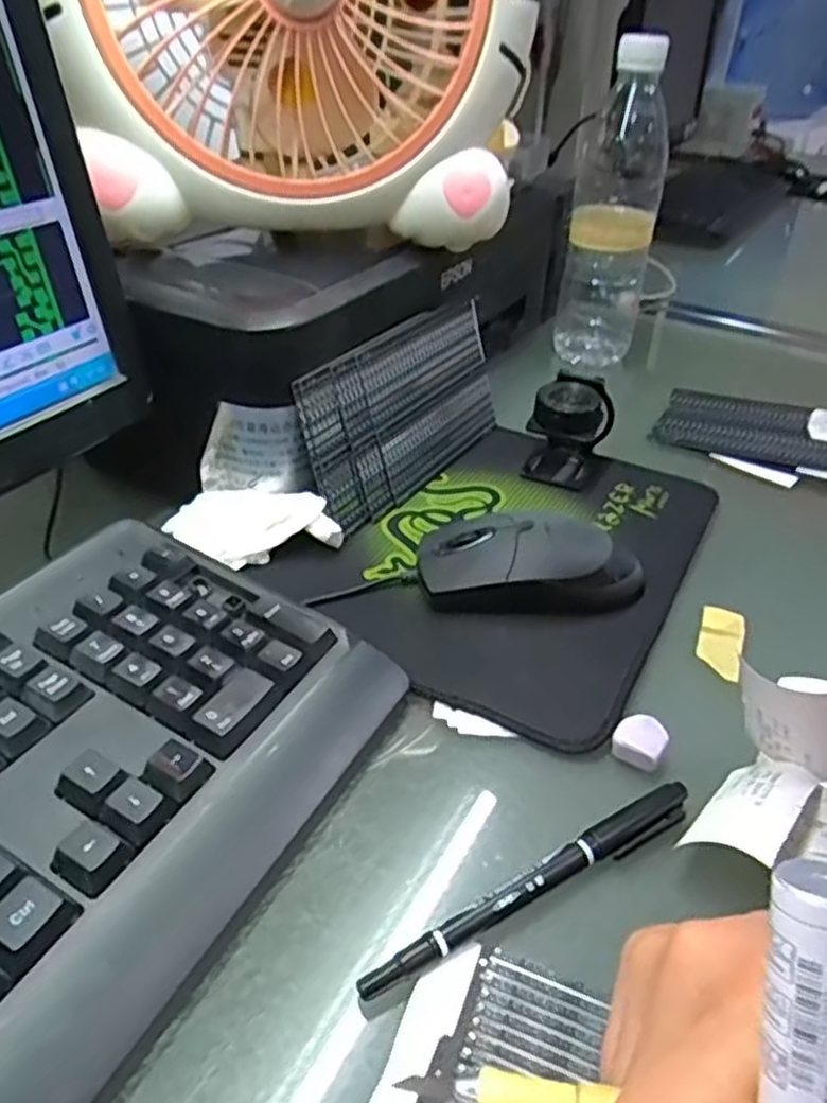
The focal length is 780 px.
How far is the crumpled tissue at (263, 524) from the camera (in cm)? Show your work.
Edges: (162, 531), (335, 522)
Actual span parallel to the image plane: about 9.2 cm
Span in the image = sqrt((335 - 162)^2 + (531 - 522)^2) = 173 px
Distance = focal length * actual span / span in the image = 780 * 9.2 / 173 = 41.5 cm
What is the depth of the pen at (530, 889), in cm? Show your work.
Edges: (356, 989), (686, 793)
Actual span parallel to the image plane: about 13.1 cm
Span in the image = sqrt((686 - 356)^2 + (989 - 793)^2) = 384 px
Distance = focal length * actual span / span in the image = 780 * 13.1 / 384 = 26.6 cm
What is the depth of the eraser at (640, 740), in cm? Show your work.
Edges: (614, 730), (665, 753)
Actual span parallel to the image plane: about 2.3 cm
Span in the image = sqrt((665 - 614)^2 + (753 - 730)^2) = 56 px
Distance = focal length * actual span / span in the image = 780 * 2.3 / 56 = 32.0 cm
